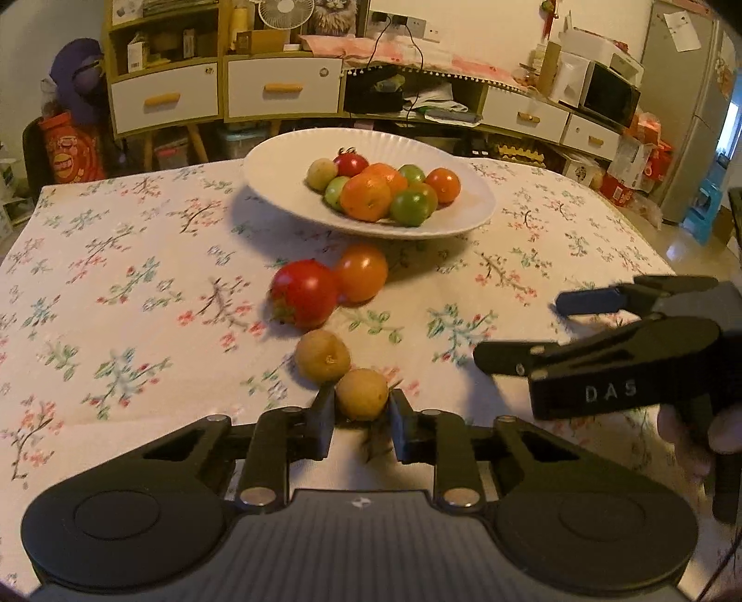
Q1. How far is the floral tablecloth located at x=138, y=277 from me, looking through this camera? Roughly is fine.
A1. 205mm

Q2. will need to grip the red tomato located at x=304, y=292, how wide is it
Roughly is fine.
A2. 37mm

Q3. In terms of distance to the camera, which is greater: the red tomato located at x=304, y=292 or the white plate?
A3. the white plate

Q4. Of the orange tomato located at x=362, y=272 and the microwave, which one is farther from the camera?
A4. the microwave

